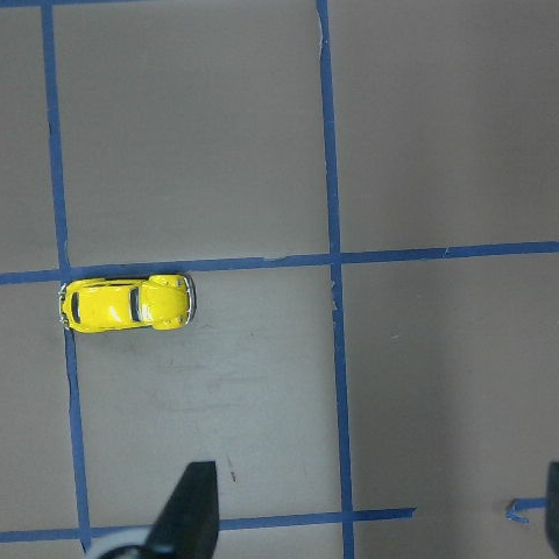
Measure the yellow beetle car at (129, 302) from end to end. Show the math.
True size: about 11.4 cm
Edges: (59, 306), (194, 300)
Size in the image = sqrt((194 - 59)^2 + (306 - 300)^2) = 135 px
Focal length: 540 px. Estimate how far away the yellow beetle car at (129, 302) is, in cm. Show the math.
Depth = focal length * true size / size in the image = 540 * 11.4 / 135 = 45.6 cm
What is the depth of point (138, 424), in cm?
49.4
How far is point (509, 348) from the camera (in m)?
0.500
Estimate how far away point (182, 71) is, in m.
0.478
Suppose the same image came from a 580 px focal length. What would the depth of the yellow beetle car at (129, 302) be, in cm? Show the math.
Depth = focal length * true size / size in the image = 580 * 11.4 / 135 = 49.0 cm
